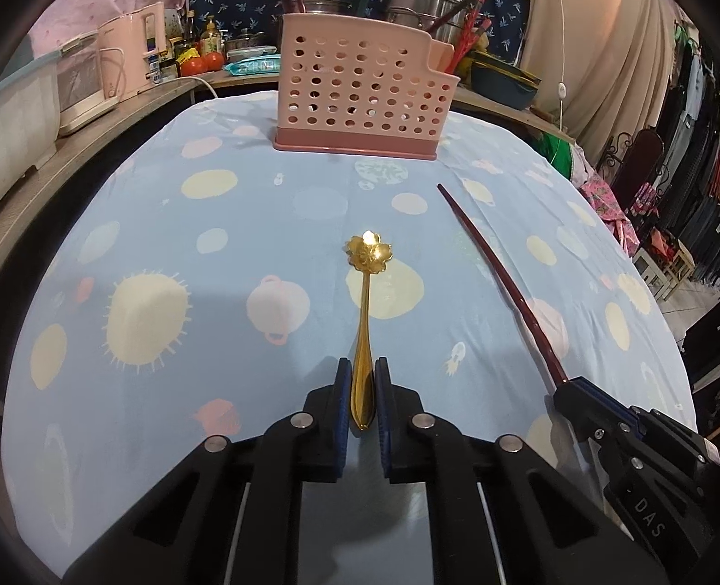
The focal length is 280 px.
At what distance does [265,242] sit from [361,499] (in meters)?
0.157

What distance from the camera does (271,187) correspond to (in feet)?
0.704

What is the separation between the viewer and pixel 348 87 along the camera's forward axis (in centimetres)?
21.7

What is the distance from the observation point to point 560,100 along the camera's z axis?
0.608m

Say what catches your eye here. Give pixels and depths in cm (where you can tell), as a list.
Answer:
- pink kettle [127,56]
- holder [362,94]: 22.4 cm
- chopstick [507,281]: 18.0 cm
- gold spoon [364,287]: 16.4 cm

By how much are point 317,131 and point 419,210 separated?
0.135 metres

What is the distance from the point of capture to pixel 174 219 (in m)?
0.180

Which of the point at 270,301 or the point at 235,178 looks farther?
the point at 235,178

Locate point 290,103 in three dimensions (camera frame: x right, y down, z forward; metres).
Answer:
(-0.068, -0.181, 0.224)

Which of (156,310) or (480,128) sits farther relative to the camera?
(480,128)

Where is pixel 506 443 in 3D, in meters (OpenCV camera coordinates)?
(0.042, 0.044, 0.065)

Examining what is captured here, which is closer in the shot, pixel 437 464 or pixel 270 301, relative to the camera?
pixel 437 464

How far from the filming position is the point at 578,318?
174 mm

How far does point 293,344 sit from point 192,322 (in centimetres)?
5.8

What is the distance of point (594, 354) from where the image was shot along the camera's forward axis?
6.10 inches

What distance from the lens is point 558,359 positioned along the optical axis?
0.150 meters

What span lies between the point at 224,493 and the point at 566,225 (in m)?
0.367

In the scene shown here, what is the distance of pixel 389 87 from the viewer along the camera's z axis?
0.726ft
